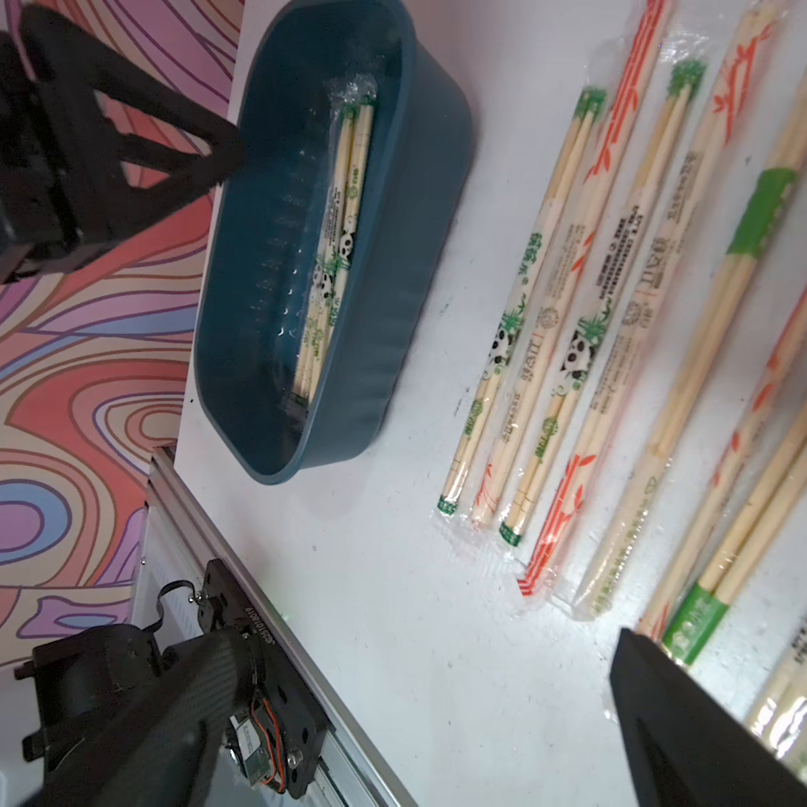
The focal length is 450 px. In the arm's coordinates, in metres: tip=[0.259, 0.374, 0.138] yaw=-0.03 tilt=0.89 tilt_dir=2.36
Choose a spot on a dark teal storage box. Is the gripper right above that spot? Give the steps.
Dark teal storage box: pixel (326, 40)
Spot straight below the gripper: (629, 562)
Gap right in the picture: about -0.150 m
Gap up in the picture: about 0.269 m
Picture right, in the arm's axes = (cos(yaw), sin(yaw)) = (cos(-0.03), sin(-0.03)) = (1.000, -0.030)
Picture up, in the arm's axes = (-sin(yaw), cos(yaw)) = (0.030, 1.000)
Move = gap right * picture right + gap up * picture up = -0.150 * (1.000, -0.030) + 0.269 * (0.030, 1.000) = (-0.142, 0.274) m
New position = tip + move = (0.259, 0.374) + (-0.142, 0.274) = (0.117, 0.648) m
Length of the move = sqrt((-0.142)^2 + 0.274^2) = 0.309 m
Lined up (within 0.02 m)? 0.309 >= 0.02, so no
